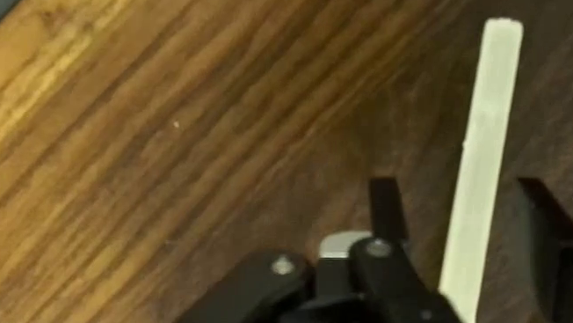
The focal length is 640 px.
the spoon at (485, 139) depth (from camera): 181 mm
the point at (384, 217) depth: 143 mm
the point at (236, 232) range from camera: 196 mm
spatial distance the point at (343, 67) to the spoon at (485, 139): 46 mm
